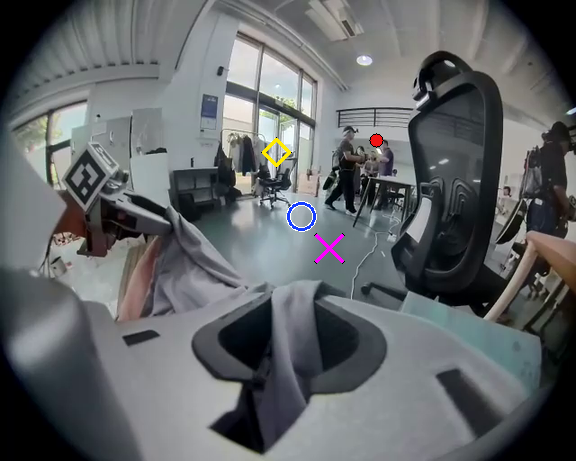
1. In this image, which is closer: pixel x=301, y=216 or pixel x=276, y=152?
pixel x=301, y=216
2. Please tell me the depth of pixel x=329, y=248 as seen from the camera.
4.3ft
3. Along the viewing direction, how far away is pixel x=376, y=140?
13.3ft
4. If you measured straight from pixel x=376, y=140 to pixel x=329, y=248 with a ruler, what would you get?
17.2ft
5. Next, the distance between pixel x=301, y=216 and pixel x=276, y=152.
8.3ft
